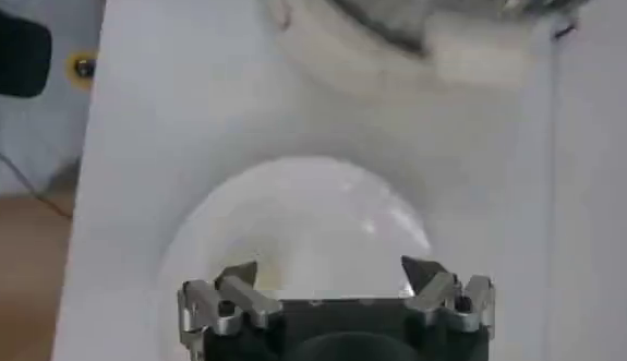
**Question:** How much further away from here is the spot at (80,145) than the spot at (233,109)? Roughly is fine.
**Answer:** ~43 cm

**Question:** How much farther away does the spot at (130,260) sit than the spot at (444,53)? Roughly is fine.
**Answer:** ~11 cm

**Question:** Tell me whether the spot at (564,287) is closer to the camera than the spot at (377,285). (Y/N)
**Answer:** N

